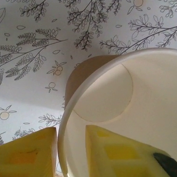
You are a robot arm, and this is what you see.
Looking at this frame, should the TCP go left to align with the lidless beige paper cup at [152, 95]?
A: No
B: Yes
A: No
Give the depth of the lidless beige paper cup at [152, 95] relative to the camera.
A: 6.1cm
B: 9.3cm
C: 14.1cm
C: 14.1cm
